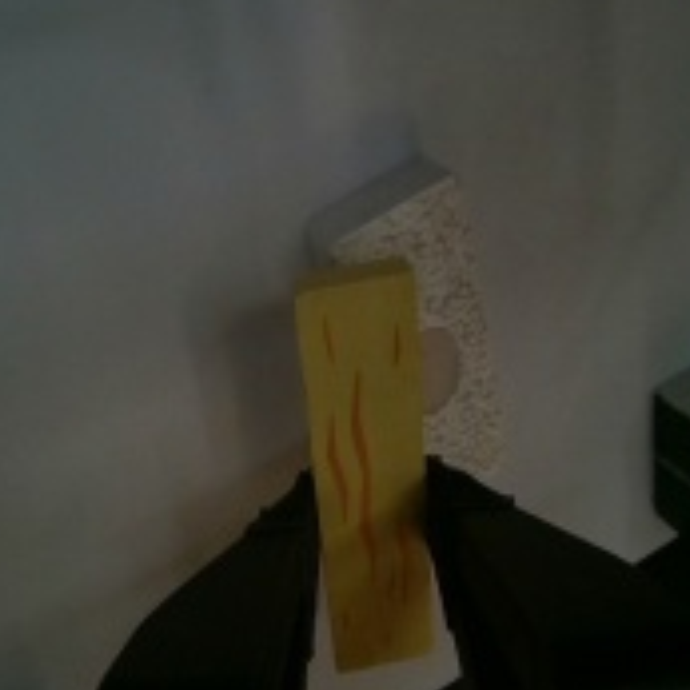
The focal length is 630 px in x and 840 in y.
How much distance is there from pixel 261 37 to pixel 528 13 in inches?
2.68

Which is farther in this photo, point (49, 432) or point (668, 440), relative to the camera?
point (668, 440)

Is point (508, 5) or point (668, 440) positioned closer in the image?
point (508, 5)

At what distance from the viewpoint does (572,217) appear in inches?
7.09

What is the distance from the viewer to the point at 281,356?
167 mm

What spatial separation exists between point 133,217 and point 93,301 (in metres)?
0.018

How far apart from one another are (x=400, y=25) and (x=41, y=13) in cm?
7.9

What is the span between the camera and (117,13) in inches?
5.40

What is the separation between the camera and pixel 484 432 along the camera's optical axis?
171 millimetres

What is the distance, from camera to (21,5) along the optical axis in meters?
0.132

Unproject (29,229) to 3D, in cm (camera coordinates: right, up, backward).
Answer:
(-7.1, 1.9, -14.3)

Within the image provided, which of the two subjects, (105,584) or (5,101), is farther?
(105,584)

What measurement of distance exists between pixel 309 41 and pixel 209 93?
0.025 meters

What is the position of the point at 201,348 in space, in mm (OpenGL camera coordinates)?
(-37, -1, -161)

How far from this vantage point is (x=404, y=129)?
0.160 m

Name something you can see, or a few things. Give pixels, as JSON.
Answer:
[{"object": "rice", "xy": [436, 281]}, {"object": "egg", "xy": [360, 484]}]

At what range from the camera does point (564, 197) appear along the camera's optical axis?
17.8 centimetres

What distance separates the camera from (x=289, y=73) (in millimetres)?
149
